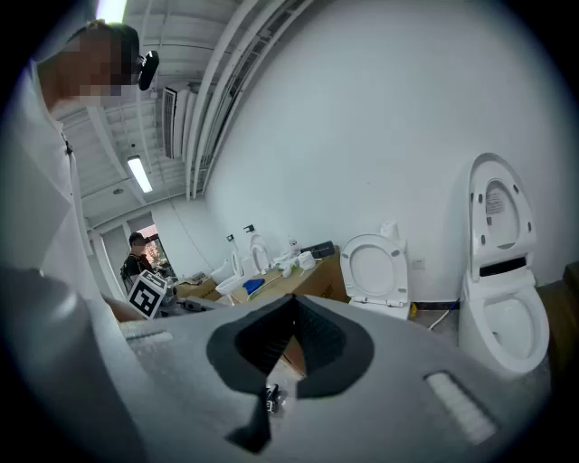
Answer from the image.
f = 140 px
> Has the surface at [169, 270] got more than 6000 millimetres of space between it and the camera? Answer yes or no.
No
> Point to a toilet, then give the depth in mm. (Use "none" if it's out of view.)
[375, 272], 638 millimetres
